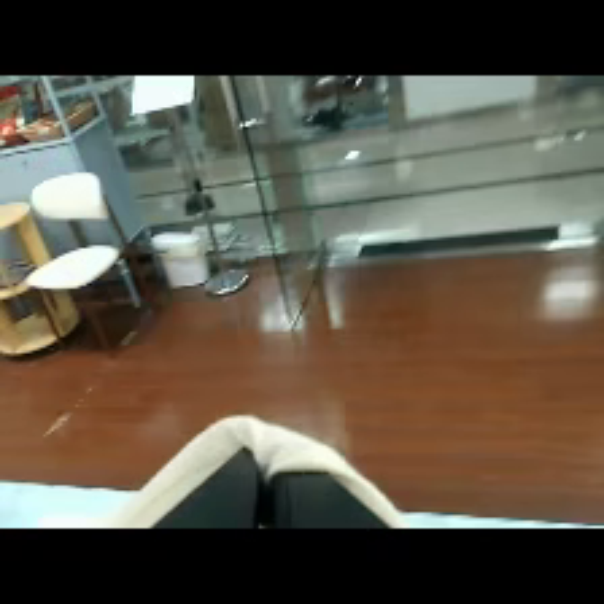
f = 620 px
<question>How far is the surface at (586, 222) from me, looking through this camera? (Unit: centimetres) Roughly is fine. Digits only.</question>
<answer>336</answer>
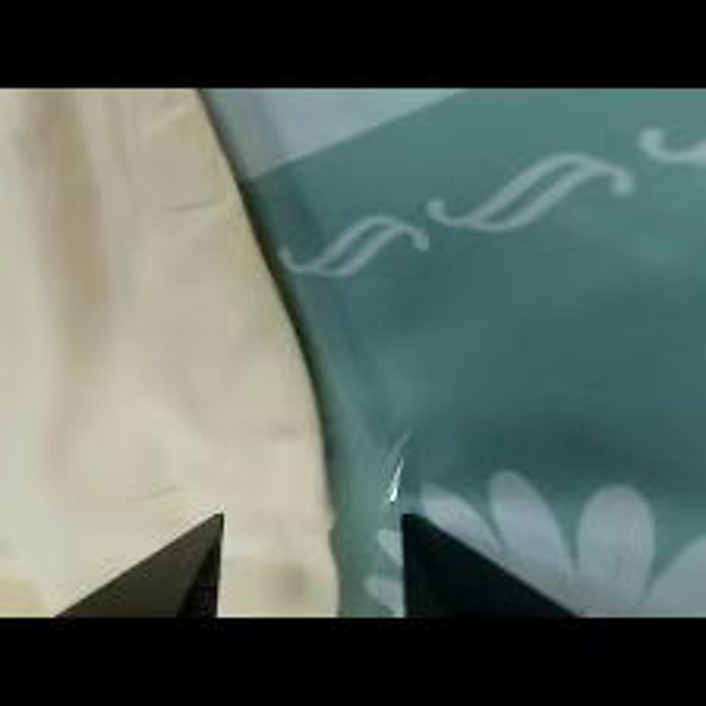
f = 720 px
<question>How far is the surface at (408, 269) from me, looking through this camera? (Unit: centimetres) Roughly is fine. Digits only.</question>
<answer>16</answer>
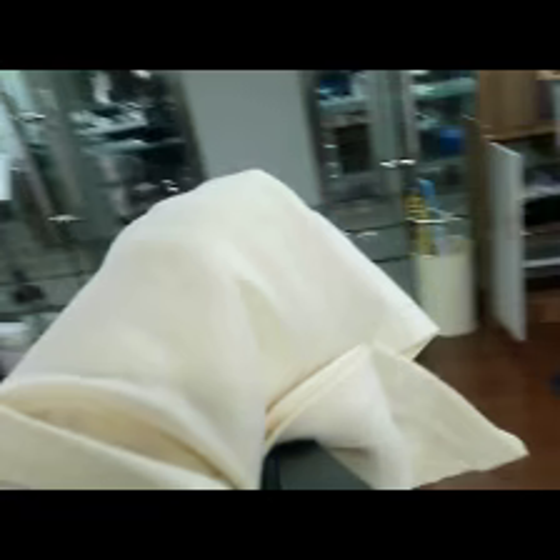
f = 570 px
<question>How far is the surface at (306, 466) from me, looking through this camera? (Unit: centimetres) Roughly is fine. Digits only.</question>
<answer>14</answer>
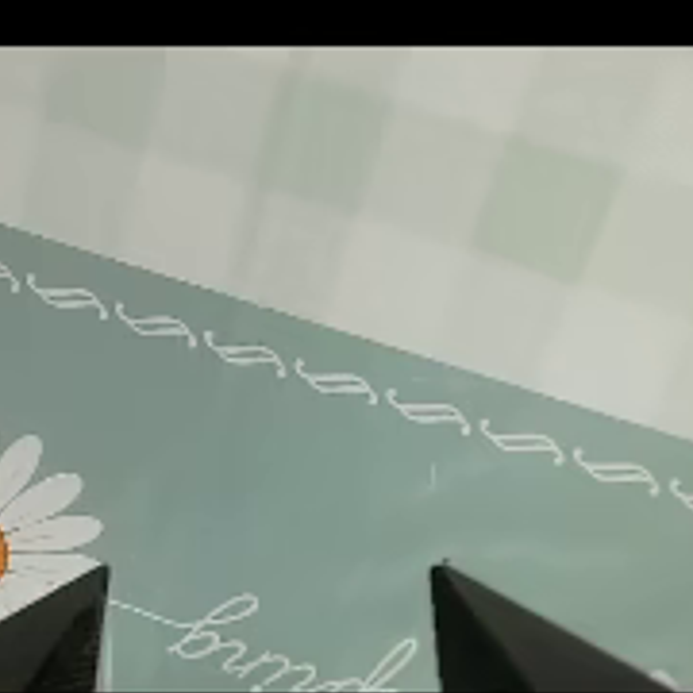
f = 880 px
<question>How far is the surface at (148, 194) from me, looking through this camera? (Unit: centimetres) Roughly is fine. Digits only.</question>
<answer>33</answer>
